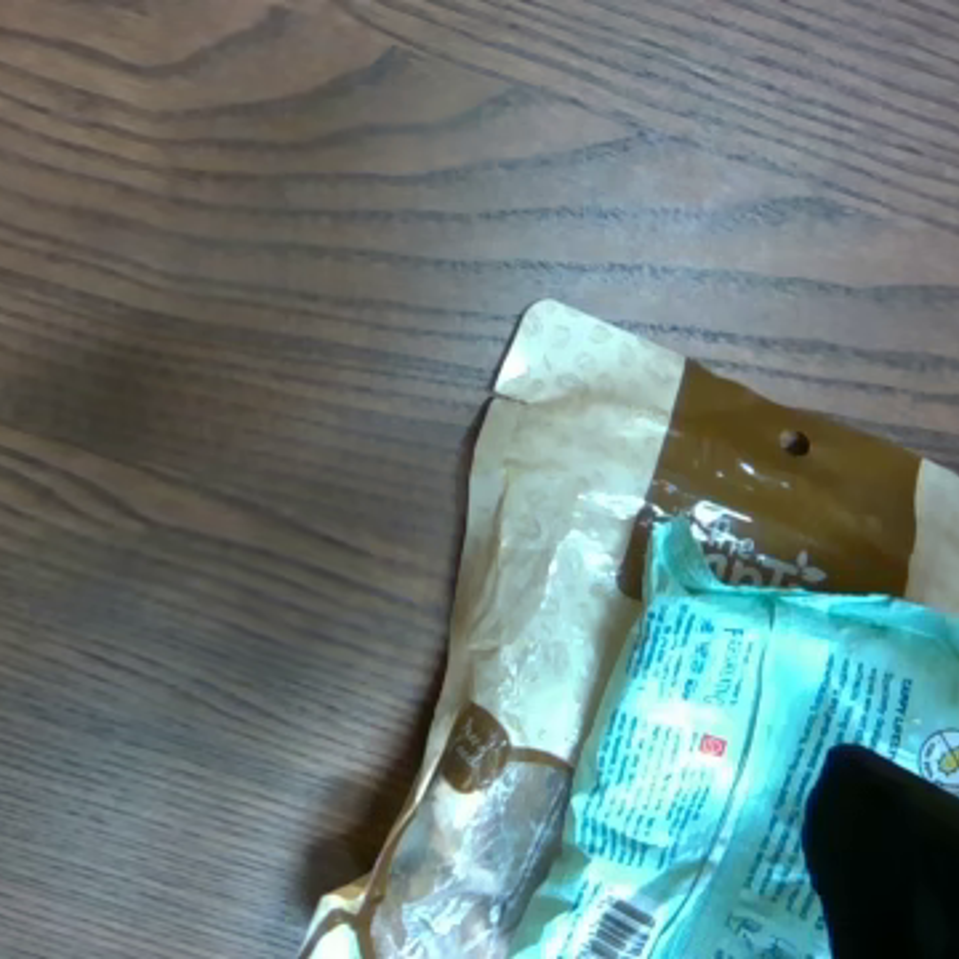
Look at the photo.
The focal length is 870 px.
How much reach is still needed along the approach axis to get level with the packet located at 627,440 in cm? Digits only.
12.6
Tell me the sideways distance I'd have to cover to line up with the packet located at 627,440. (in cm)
right: 6.3
